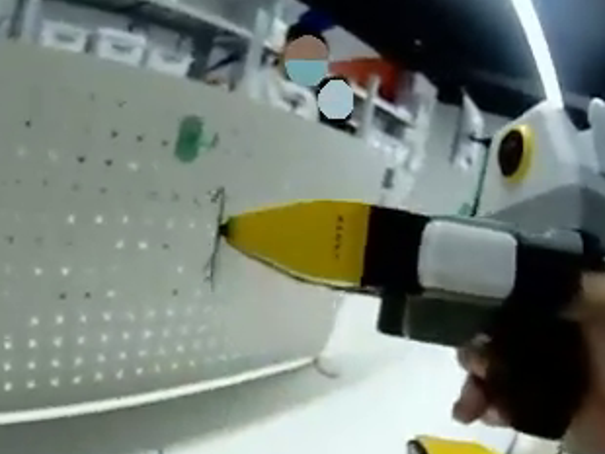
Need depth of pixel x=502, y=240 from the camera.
Approx. 0.12 meters.
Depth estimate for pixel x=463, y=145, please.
Approx. 2.21 meters.
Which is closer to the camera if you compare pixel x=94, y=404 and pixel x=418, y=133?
Pixel x=94, y=404.
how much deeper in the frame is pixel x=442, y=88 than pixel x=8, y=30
Approx. 3.52 meters.
